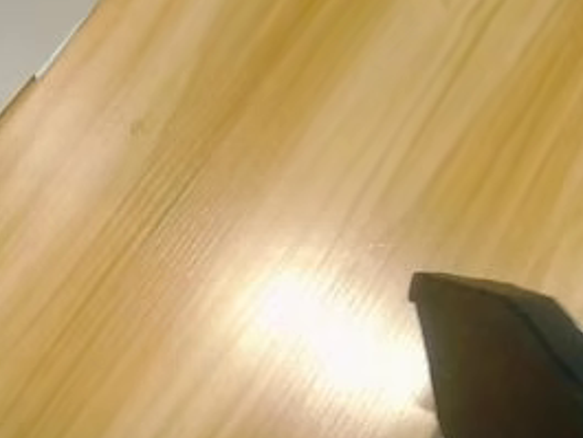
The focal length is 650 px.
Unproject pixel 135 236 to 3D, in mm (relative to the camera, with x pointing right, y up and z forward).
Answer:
(-78, -7, 330)

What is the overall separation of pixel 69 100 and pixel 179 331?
13.4 centimetres

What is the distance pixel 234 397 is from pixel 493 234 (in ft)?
0.54

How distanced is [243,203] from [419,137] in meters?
0.10

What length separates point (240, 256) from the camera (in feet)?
1.12

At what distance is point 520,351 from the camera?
9.6cm

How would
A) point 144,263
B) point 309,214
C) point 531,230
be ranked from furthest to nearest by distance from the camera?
point 531,230 → point 309,214 → point 144,263

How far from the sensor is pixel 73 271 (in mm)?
315

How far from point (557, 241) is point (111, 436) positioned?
0.26 meters

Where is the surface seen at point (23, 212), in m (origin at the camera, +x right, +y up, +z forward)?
(-0.134, 0.006, 0.319)

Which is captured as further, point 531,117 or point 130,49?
point 531,117

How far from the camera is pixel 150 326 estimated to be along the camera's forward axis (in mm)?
316

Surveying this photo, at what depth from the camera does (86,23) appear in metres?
0.36

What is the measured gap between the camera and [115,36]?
364 millimetres

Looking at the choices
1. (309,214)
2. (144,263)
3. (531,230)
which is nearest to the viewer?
(144,263)

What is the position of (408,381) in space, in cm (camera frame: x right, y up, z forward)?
(5.9, -8.2, 34.0)

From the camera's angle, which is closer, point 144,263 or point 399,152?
point 144,263

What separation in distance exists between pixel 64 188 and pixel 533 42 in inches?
10.74

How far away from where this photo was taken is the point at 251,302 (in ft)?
1.09

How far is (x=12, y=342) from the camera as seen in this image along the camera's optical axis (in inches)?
11.64

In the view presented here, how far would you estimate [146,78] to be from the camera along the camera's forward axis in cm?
36.0

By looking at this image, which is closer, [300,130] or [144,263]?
[144,263]

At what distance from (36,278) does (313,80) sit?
0.600 ft
